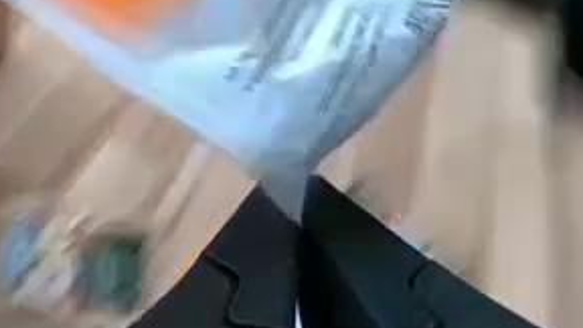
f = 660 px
<question>depth from camera for the spot at pixel x=41, y=260
In cm, please.</question>
<answer>29.6 cm.</answer>
<question>Camera-to-spot at pixel x=39, y=134 range in cm?</question>
<answer>34.3 cm.</answer>
<question>So how far away from us is the spot at pixel x=393, y=209 in this picture in cm?</question>
<answer>39.3 cm.</answer>
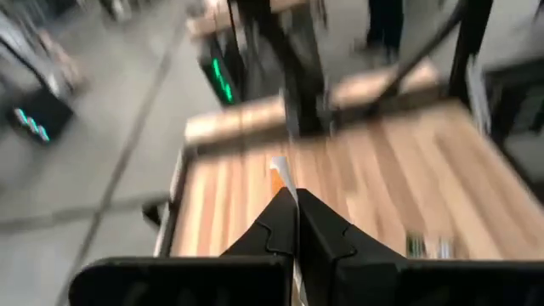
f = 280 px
<question>depth from camera for the spot at pixel x=167, y=169
In cm, please.</question>
<answer>220.0 cm.</answer>
<question>Camera-to-spot at pixel x=93, y=134 range in cm?</question>
<answer>295.1 cm.</answer>
<question>So how far away from us is the spot at pixel x=172, y=55 in this picture in cm?</question>
<answer>366.7 cm.</answer>
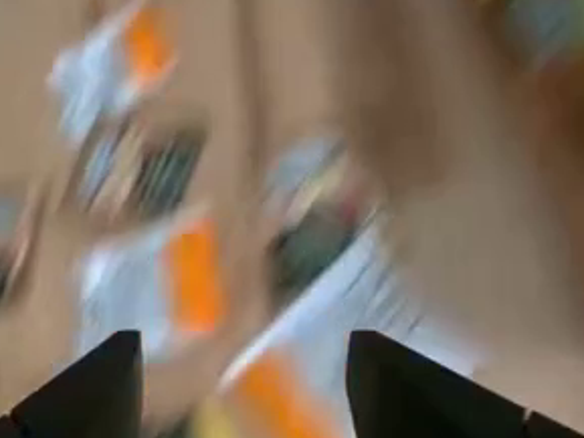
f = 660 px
<question>depth from camera for the spot at pixel x=7, y=140
In cm, please.</question>
<answer>39.9 cm.</answer>
<question>Camera-to-spot at pixel x=348, y=420 range in cm?</question>
<answer>24.6 cm.</answer>
<question>So how far away from us is the spot at pixel x=164, y=152 in this picture in cm?</question>
<answer>33.9 cm.</answer>
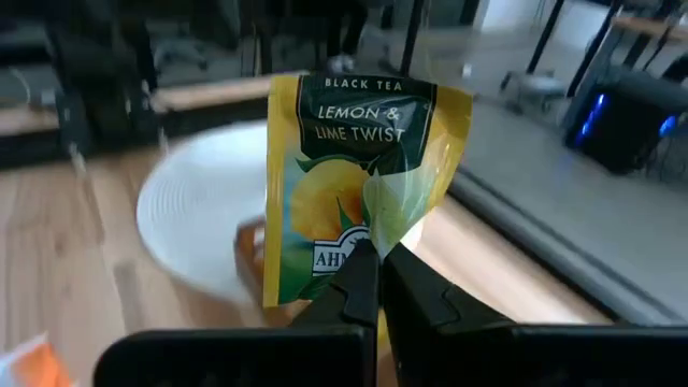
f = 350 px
<question>depth from camera for the spot at pixel x=477, y=86
In cm, please.</question>
<answer>328.3 cm.</answer>
<question>Camera-to-spot at pixel x=510, y=22 range in cm?</question>
<answer>507.0 cm.</answer>
<question>So how far away from us is the spot at pixel x=146, y=305 in this picture in cm?</question>
<answer>31.9 cm.</answer>
